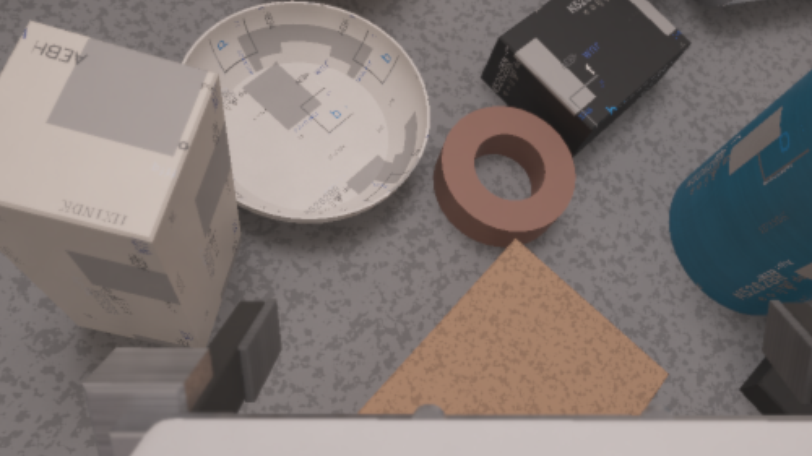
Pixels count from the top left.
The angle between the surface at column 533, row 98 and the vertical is 0 degrees.
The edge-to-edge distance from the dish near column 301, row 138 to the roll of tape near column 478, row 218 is 9 millimetres.
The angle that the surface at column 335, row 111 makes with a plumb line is 90 degrees.
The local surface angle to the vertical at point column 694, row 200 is 1 degree.
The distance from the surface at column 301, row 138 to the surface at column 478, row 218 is 84 millimetres.
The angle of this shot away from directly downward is 24 degrees.
